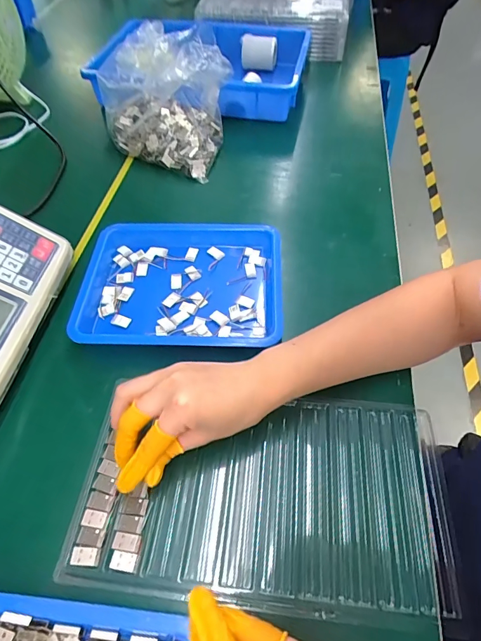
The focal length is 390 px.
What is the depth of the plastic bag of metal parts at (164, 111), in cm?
57.2
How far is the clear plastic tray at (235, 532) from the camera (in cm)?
31.8
